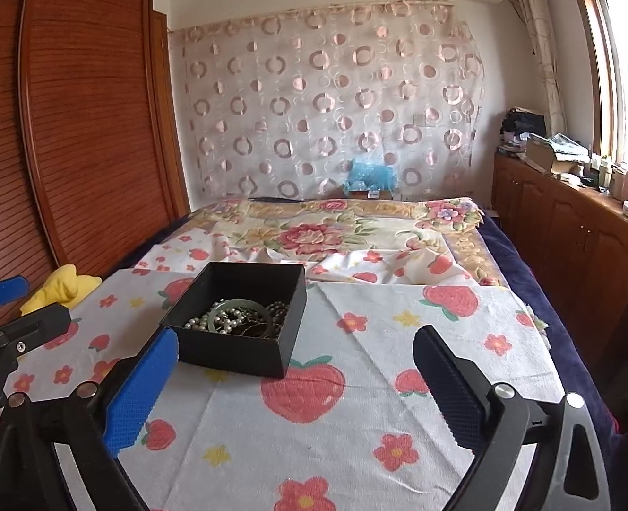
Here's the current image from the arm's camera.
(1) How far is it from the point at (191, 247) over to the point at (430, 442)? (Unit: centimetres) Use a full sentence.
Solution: The distance from the point at (191, 247) to the point at (430, 442) is 105.0 centimetres.
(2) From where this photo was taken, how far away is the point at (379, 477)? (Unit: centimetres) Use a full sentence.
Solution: The distance between the lens and the point at (379, 477) is 16.9 centimetres.
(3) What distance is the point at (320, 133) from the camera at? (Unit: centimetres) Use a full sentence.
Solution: From the viewpoint of this photo, the point at (320, 133) is 196.2 centimetres away.
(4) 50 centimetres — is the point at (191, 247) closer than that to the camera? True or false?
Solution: False.
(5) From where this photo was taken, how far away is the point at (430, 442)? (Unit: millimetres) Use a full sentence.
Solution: From where the picture was taken, the point at (430, 442) is about 189 millimetres away.
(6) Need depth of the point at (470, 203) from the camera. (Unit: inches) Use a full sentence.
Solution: The distance between the lens and the point at (470, 203) is 49.4 inches.
